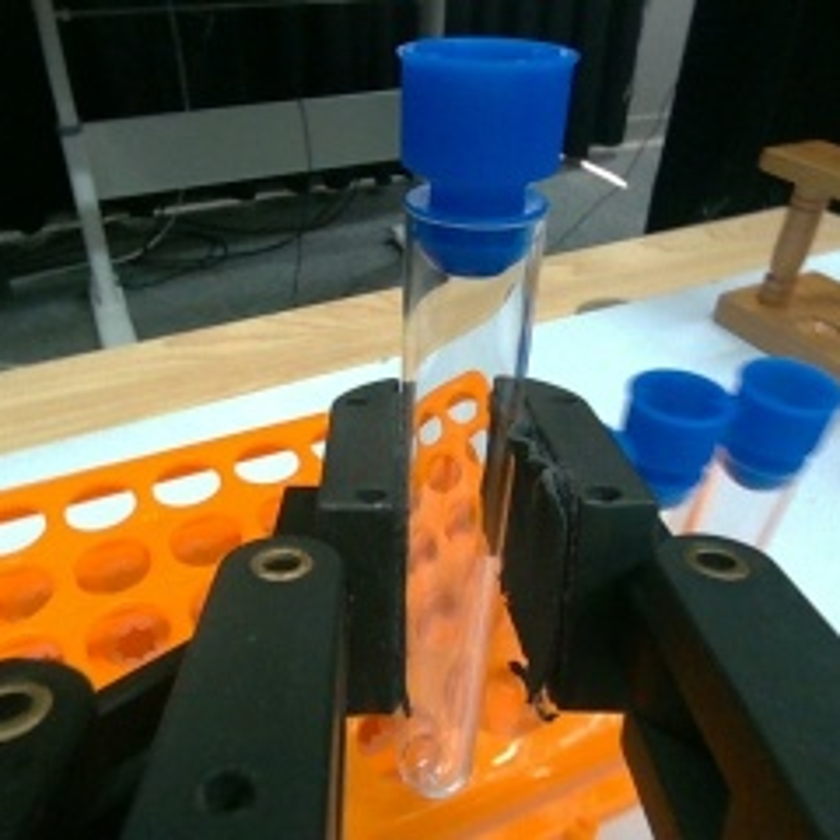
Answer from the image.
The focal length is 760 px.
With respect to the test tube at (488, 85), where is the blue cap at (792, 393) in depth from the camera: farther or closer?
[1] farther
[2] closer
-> [1] farther
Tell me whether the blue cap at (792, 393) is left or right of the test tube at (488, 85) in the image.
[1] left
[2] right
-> [2] right
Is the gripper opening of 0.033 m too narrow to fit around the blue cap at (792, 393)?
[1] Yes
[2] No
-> [2] No
